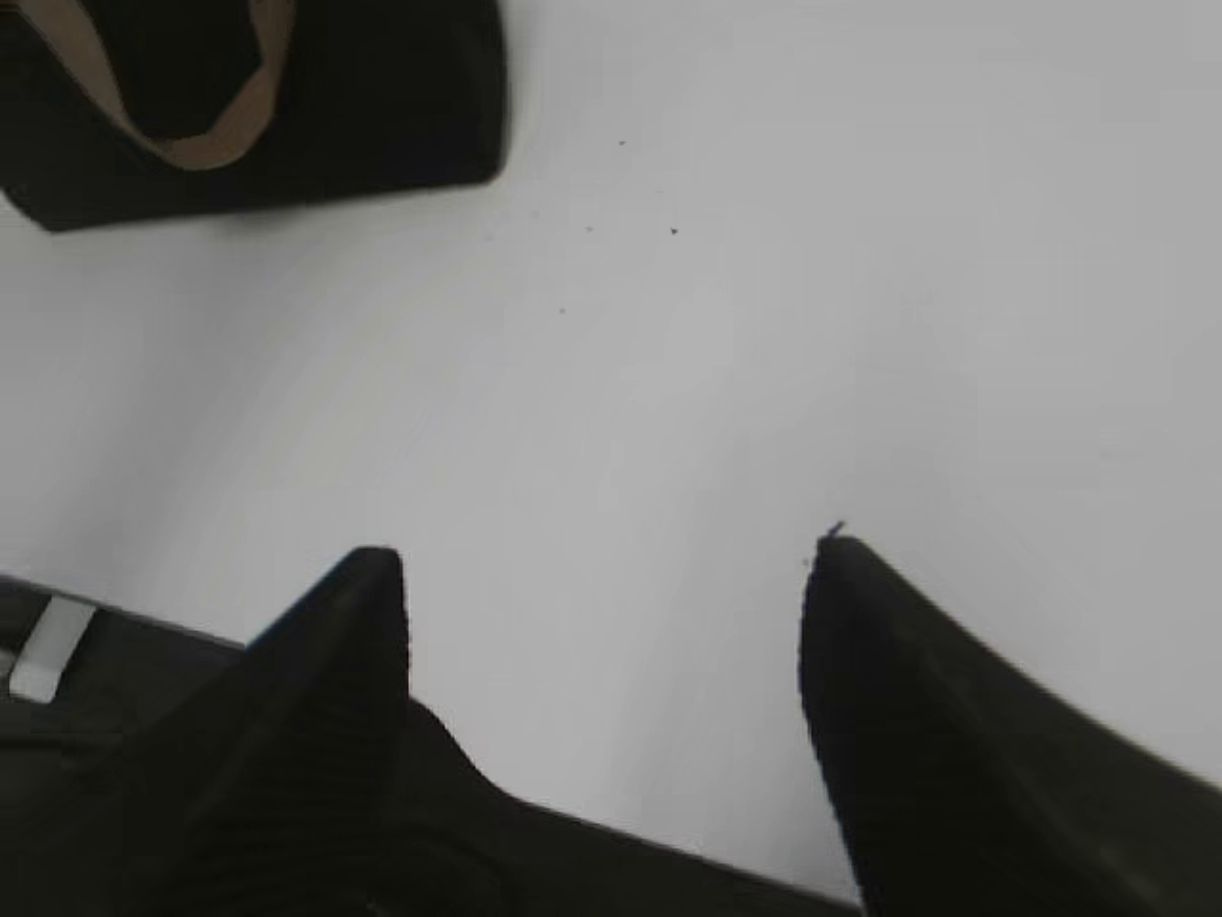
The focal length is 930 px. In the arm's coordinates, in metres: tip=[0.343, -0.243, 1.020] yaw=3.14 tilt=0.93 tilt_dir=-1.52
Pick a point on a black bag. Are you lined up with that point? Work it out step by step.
Black bag: at (142, 106)
Going straight down, the gripper lands at: (650, 824)
Offset right in the image ≈ -0.232 m
Offset up in the image ≈ 0.322 m
Image right, in the arm's axes = (cos(yaw), sin(yaw)) = (cos(3.14), sin(3.14)) = (-1.000, 0.002)
Image up, in the arm's axes = (-sin(yaw), cos(yaw)) = (-0.002, -1.000)
Move = offset right · image right + offset up · image up = -0.232 · (-1.000, 0.002) + 0.322 · (-0.002, -1.000) = (0.231, -0.322) m
Target = tip + move = (0.343, -0.243) + (0.231, -0.322) = (0.574, -0.565) m
Distance to move = √(0.231² + (-0.322)²) = 0.396 m
Lined up (within 0.02 m)? 0.396 ≥ 0.02, so no
